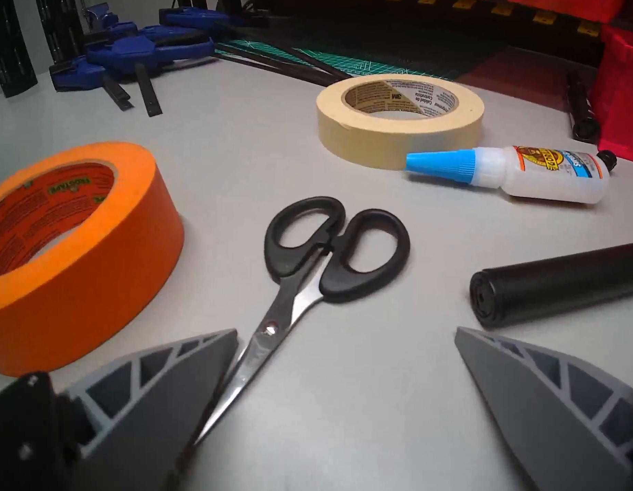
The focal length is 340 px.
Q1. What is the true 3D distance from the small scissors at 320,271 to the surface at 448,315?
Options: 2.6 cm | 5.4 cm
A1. 5.4 cm

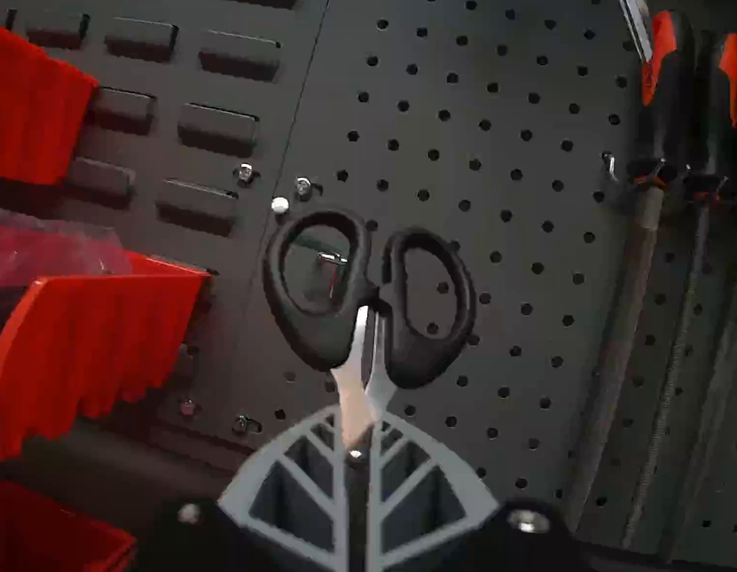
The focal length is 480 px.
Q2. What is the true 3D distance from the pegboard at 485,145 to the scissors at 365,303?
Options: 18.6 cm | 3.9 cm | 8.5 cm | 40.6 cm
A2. 18.6 cm

